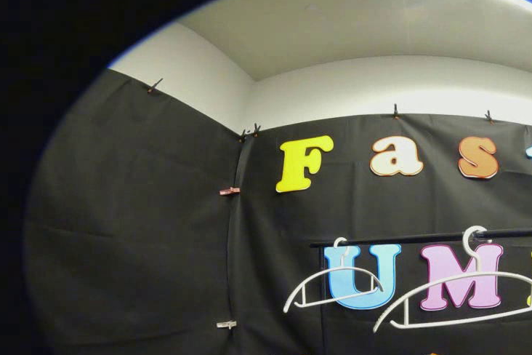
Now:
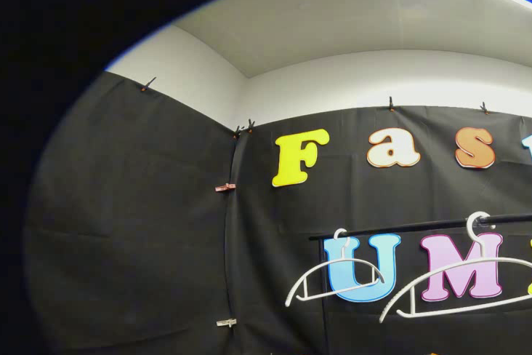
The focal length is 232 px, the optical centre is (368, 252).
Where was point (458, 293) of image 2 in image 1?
[457, 303]
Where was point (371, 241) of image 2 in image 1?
[372, 249]
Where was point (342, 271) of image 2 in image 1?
[342, 279]
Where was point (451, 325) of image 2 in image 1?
[449, 333]
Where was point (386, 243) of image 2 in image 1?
[386, 252]
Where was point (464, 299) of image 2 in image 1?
[463, 309]
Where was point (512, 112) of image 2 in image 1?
[517, 121]
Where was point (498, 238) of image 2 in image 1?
[498, 249]
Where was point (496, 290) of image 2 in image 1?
[495, 301]
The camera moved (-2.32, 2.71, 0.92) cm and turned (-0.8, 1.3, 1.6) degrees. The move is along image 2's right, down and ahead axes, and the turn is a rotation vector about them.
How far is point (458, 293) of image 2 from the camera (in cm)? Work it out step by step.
Match in image 1: (457, 303)
Lens distortion: too large to triangulate
Depth ≈ 94.2 cm
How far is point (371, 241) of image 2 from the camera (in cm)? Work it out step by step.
Match in image 1: (372, 249)
Lens distortion: small
Corrected for the turn = (372, 249) rotated by (0.8, -1.3, -1.6) degrees = (367, 246)
Parallax in y = 246 - 241 = 5 px, too small to triangulate
Depth ≈ 99.5 cm
